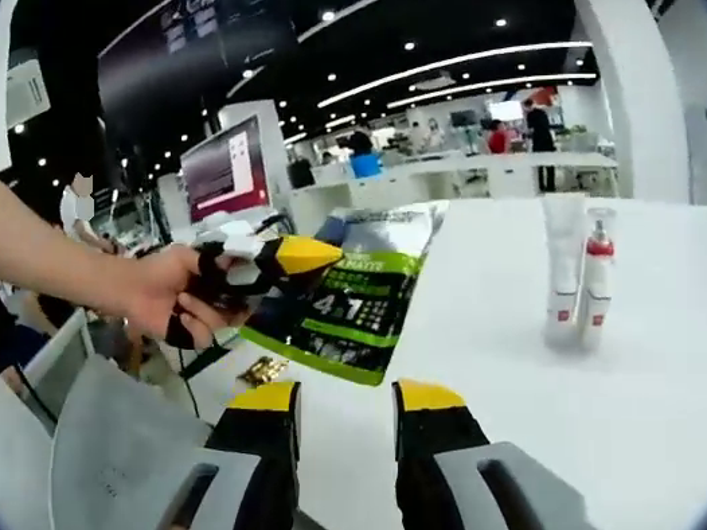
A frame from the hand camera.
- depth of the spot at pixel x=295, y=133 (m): 5.238
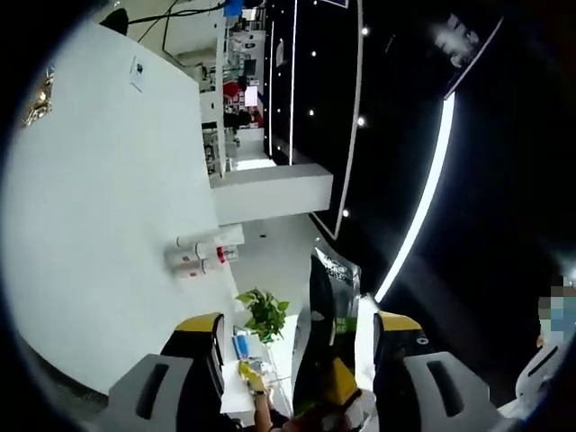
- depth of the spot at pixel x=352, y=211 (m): 3.191
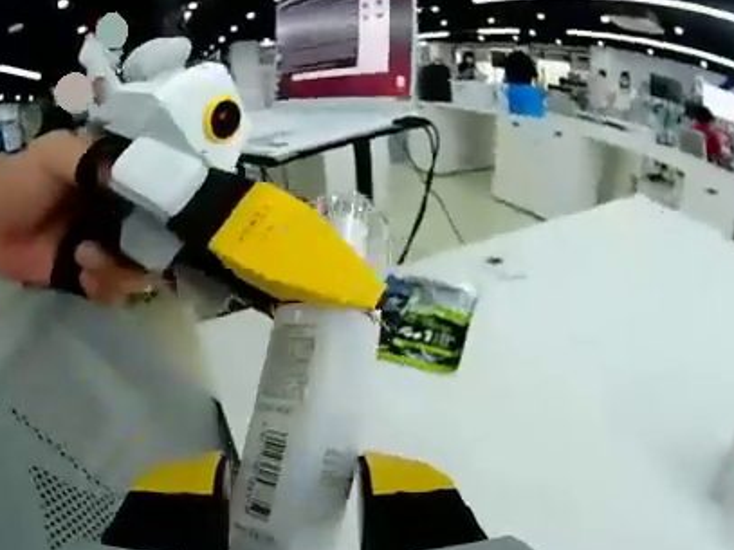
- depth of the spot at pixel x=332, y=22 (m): 0.545
